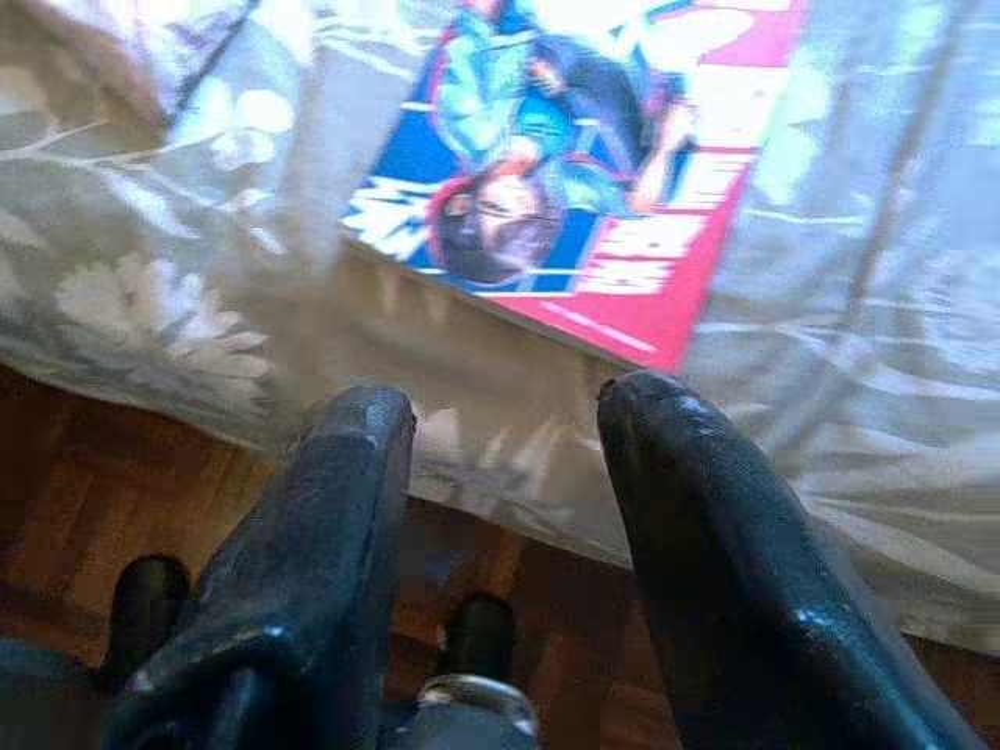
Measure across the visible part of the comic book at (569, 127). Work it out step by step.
True span ≈ 14.4 cm
Edges: (423, 73), (739, 191)
Span in pixels = √((739 − 423)² + (191 − 73)²) = 337 px
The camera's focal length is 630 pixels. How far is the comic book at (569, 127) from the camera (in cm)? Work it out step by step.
Distance from the camera = focal length × true span ÷ span in pixels = 630 × 14.4 ÷ 337 = 26.9 cm
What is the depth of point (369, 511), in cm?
6.4
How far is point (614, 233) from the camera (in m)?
0.262
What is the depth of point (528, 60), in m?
0.272
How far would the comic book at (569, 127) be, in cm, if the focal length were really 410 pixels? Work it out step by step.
Distance from the camera = focal length × true span ÷ span in pixels = 410 × 14.4 ÷ 337 = 17.5 cm
